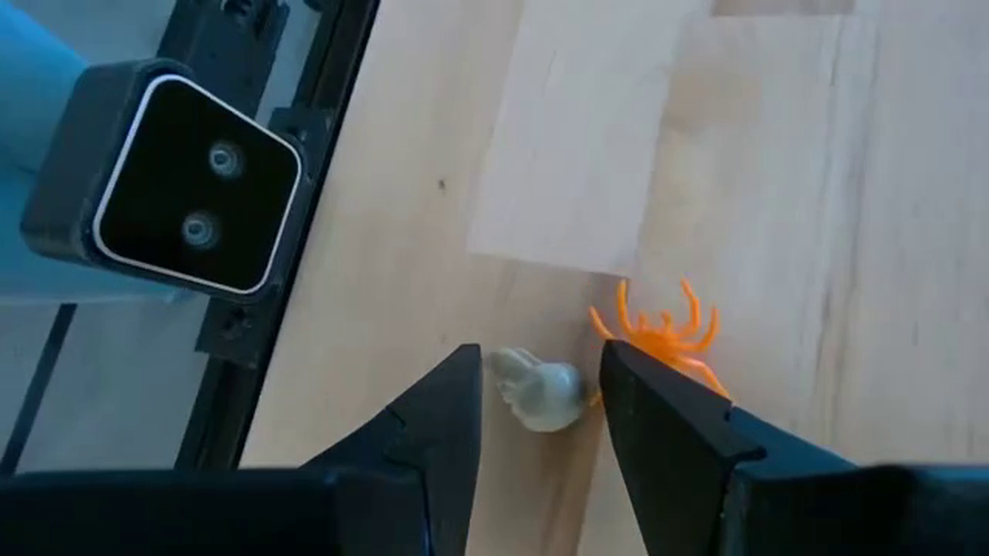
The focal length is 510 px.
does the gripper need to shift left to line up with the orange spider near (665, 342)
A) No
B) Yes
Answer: A)
